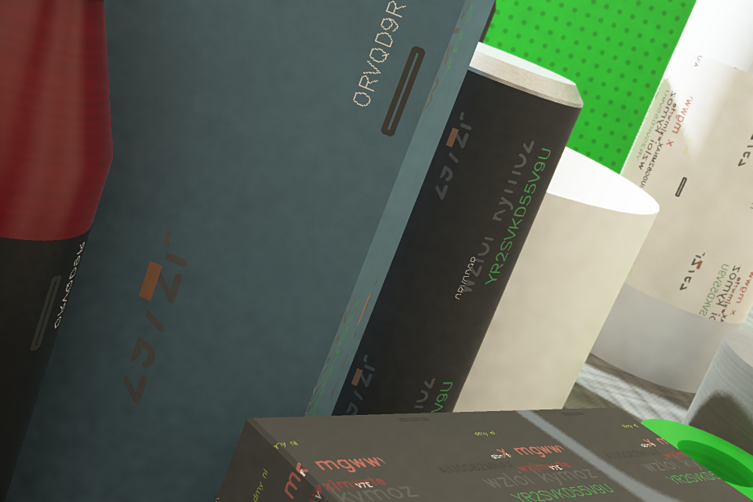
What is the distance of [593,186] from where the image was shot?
1.621ft

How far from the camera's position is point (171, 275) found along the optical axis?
9.14 inches

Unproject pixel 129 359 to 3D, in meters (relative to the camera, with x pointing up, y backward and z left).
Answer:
(-0.023, -0.238, 0.053)

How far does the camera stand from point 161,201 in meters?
0.23

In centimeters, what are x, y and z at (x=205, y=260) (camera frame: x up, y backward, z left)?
(-0.2, -23.0, 3.5)

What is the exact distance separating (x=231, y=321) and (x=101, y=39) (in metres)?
0.06

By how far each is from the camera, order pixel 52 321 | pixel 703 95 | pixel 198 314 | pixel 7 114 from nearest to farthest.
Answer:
pixel 7 114, pixel 52 321, pixel 198 314, pixel 703 95

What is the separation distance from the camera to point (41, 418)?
0.802ft

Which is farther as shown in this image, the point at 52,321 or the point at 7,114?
the point at 52,321

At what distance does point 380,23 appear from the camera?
0.21 m

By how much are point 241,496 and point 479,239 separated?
115mm

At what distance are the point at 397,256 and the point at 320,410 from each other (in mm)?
53

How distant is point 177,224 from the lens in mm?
230

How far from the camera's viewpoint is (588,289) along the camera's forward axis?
0.40 metres

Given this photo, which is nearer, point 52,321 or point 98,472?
point 52,321

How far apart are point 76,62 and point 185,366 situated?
0.07 m

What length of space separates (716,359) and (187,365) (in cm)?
31.0

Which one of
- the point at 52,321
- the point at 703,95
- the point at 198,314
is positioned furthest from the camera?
the point at 703,95

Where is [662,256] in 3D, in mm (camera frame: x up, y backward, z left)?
(-2, -543, -139)

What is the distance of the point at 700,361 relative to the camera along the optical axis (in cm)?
55.7

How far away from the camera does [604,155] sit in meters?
2.81

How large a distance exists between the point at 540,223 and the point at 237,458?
19.1cm
